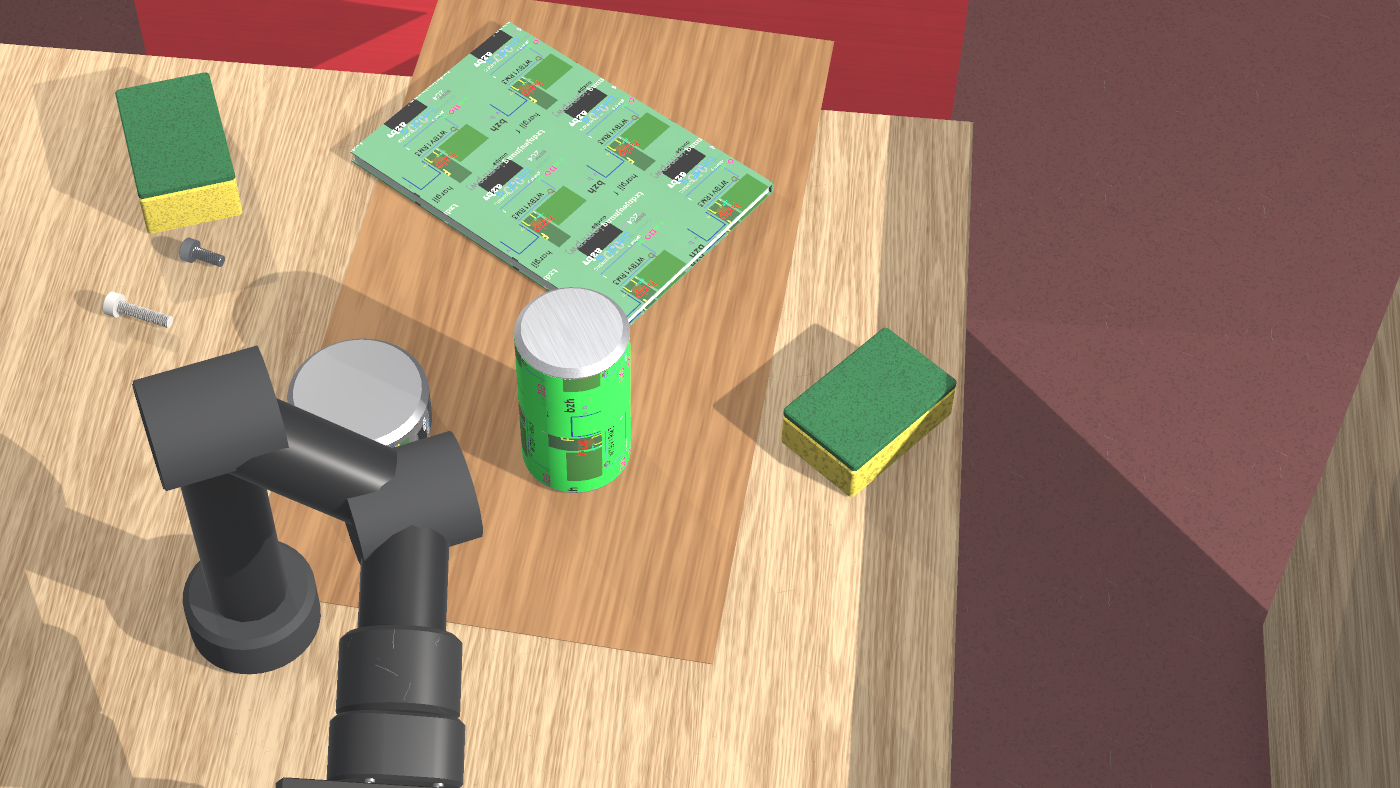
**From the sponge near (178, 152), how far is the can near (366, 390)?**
~0.8 feet

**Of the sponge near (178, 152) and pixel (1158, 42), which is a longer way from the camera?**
pixel (1158, 42)

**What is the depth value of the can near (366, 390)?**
About 4.8 feet from the camera.

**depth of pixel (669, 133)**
Roughly 5.3 feet from the viewpoint.

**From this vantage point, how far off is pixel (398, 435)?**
4.7 feet from the camera.

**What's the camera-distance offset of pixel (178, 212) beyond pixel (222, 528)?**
By about 0.9 feet.

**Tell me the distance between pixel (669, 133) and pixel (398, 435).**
It comes to 1.0 feet.

